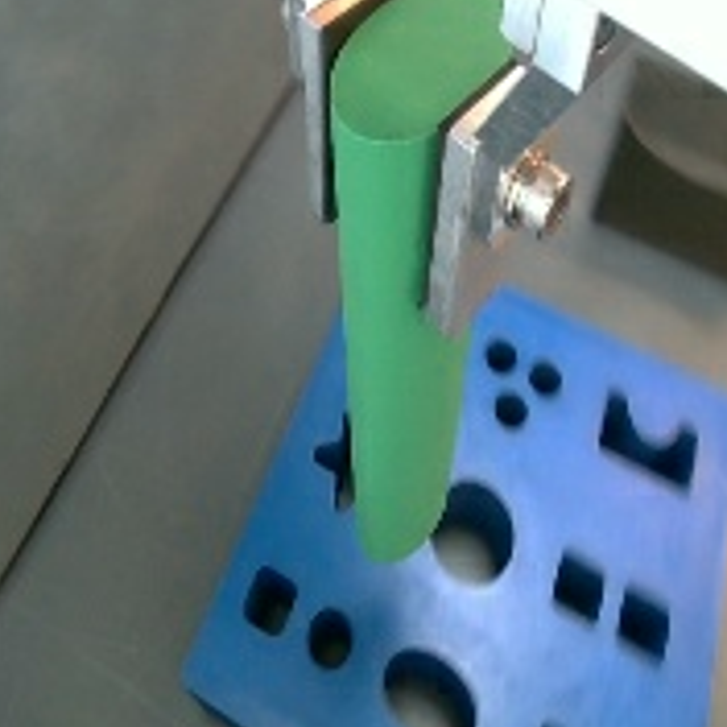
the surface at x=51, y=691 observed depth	0.344 meters.
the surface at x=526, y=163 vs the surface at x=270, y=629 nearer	The surface at x=526, y=163.
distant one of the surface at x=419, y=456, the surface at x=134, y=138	The surface at x=134, y=138.
